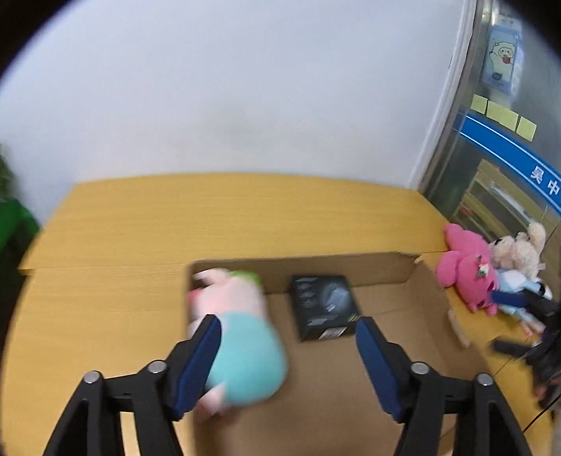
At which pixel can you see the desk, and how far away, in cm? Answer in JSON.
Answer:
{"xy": [137, 217], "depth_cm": 50.3}

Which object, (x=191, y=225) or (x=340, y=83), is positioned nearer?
(x=191, y=225)

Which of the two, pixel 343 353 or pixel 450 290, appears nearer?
pixel 343 353

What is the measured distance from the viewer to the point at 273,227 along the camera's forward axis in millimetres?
557

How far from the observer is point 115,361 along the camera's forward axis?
25.0 cm

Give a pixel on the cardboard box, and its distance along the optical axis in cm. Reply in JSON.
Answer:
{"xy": [365, 268], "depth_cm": 41.7}

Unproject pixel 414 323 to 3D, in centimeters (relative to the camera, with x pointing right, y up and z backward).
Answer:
(25.9, -17.9, -38.7)

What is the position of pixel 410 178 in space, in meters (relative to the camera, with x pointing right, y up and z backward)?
(0.559, 0.225, -0.931)

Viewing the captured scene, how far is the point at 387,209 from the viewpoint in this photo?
748mm

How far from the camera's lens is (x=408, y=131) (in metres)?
0.776

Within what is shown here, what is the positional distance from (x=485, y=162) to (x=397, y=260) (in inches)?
27.70

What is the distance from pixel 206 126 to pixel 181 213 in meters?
0.267

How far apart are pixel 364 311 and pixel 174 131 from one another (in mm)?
651

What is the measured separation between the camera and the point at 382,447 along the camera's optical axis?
20.3 centimetres

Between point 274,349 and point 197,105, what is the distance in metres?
0.618

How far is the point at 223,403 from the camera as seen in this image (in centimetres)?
18.4

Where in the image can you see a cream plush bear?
(521,249)

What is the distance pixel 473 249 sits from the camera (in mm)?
497

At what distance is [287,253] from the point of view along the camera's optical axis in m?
0.498

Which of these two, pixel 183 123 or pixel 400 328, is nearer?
pixel 400 328
